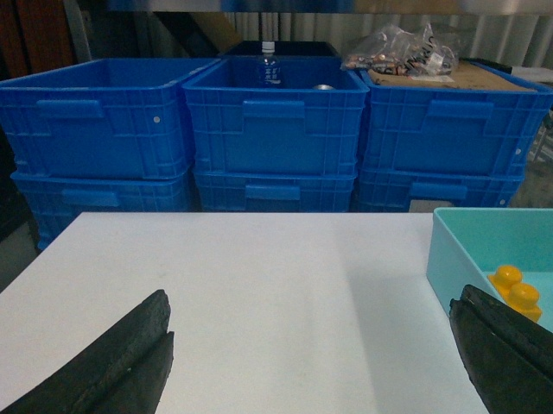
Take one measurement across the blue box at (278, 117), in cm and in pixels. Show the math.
Real span ≈ 29.0 cm
Edges: (192, 117), (359, 117)
Apparent span = 359 - 192 = 167 px
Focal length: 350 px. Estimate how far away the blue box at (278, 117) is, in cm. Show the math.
Distance from the camera = focal length * real span / apparent span = 350 * 29.0 / 167 = 60.8 cm
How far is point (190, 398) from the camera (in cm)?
33.2
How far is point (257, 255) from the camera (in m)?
0.53
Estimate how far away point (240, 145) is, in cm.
63.1
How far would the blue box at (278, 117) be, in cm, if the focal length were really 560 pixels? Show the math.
Distance from the camera = focal length * real span / apparent span = 560 * 29.0 / 167 = 97.2 cm
